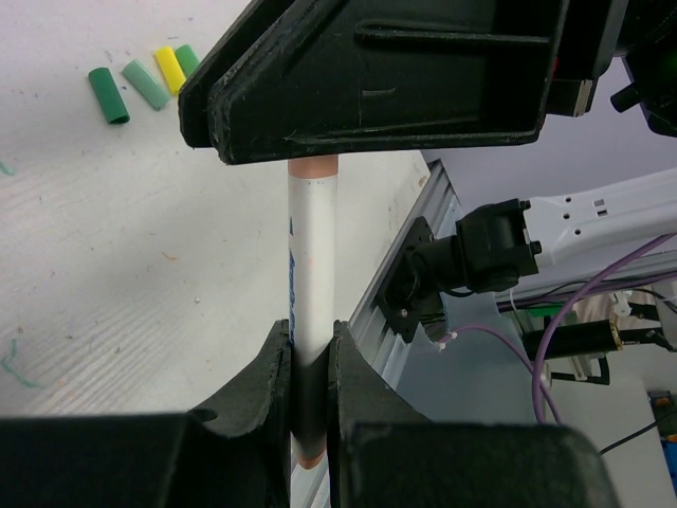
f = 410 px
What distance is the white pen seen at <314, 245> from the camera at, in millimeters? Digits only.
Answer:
101
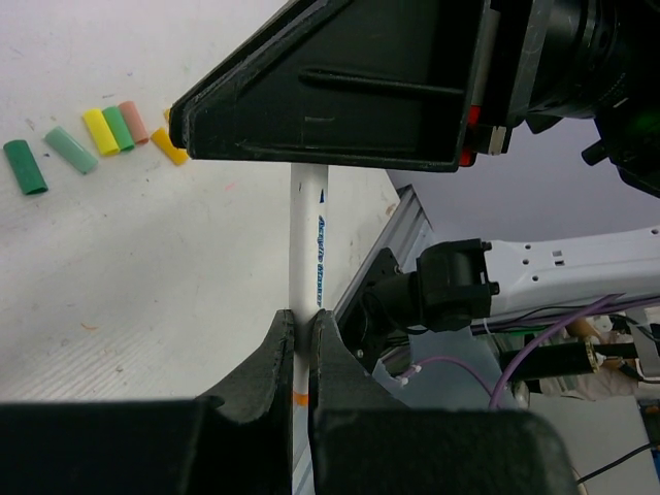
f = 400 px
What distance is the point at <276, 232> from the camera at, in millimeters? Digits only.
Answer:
405
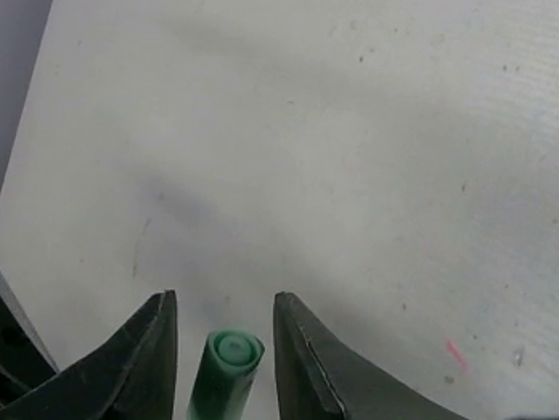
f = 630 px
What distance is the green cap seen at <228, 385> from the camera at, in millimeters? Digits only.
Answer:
128
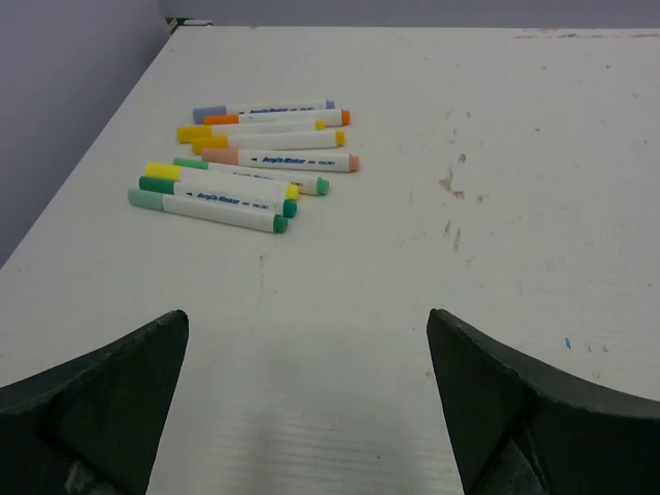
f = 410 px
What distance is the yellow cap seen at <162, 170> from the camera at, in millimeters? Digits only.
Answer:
307
